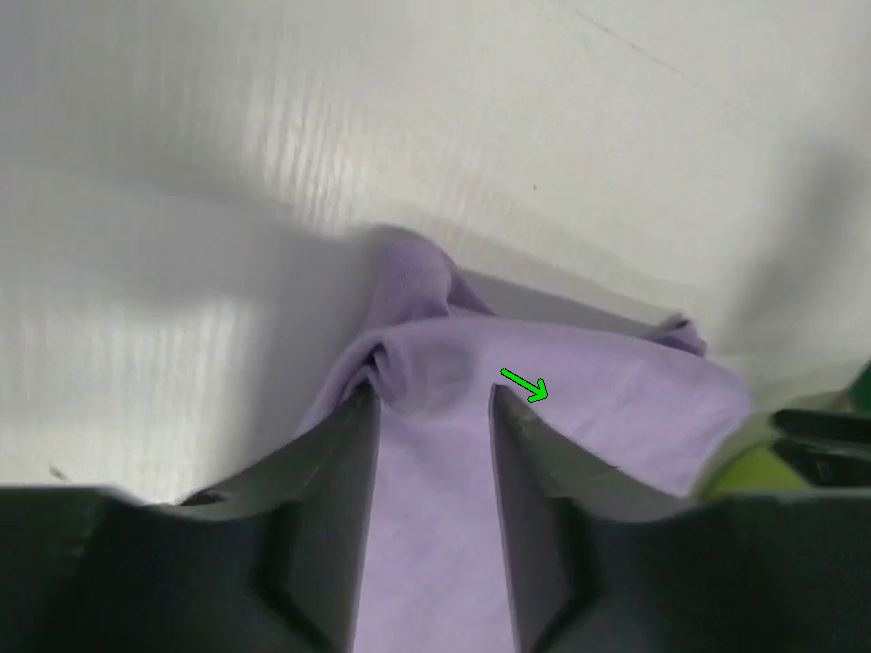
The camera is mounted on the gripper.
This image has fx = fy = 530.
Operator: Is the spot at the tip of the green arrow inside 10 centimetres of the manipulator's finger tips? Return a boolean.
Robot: true
